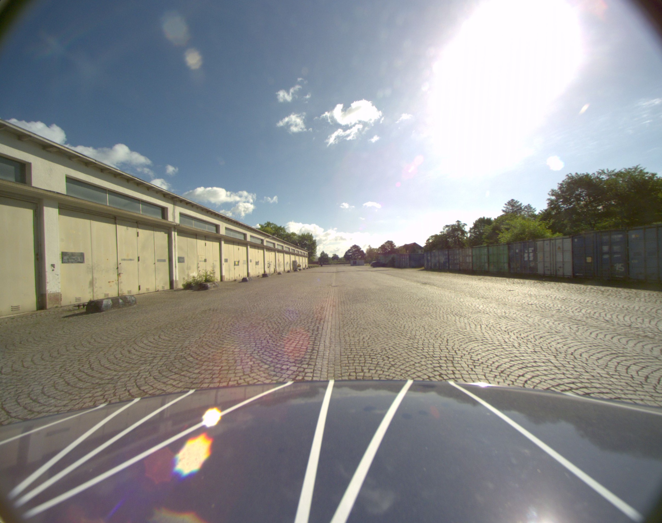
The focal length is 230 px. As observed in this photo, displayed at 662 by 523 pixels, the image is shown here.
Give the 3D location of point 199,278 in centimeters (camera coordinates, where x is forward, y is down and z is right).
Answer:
(1403, 87, -803)

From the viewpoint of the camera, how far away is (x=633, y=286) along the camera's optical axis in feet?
36.3

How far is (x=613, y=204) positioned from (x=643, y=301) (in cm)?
3259

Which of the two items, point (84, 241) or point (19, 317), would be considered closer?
point (19, 317)

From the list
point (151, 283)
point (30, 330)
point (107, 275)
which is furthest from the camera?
point (151, 283)

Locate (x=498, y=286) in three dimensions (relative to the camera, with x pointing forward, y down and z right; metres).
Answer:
(13.37, 1.30, 9.57)

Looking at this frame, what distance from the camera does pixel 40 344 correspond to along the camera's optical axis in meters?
4.98

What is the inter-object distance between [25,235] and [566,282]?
24.2 metres

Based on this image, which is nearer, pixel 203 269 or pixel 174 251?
pixel 174 251

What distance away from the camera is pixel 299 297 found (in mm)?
11404

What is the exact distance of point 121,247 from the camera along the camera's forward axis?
10656mm

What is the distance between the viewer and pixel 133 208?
1138 centimetres

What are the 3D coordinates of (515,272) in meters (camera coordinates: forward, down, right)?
(18.28, 0.69, 14.40)

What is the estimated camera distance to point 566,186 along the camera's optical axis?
34.6 meters

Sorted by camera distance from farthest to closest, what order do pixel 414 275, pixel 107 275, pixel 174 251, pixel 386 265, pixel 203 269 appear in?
pixel 386 265, pixel 414 275, pixel 203 269, pixel 174 251, pixel 107 275

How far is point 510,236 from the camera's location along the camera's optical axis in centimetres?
2789

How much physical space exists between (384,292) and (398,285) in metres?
4.19

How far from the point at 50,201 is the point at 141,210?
4.02m

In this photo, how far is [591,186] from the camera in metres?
30.8

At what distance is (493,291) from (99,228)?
1819cm

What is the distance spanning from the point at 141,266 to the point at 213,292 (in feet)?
11.7

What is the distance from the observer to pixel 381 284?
1635 centimetres

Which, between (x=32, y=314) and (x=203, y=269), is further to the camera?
(x=203, y=269)
